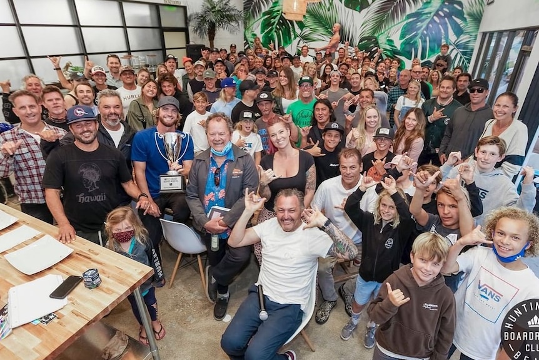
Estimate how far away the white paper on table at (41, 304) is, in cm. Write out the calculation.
Endpoints: (8, 319), (67, 298)
True size: about 31.8 cm
Apparent size = sqrt((67 - 8)^2 + (319 - 298)^2) = 63 px
Focal length: about 300 px
Depth = focal length * true size / apparent size = 300 * 31.8 / 63 = 151.4 cm
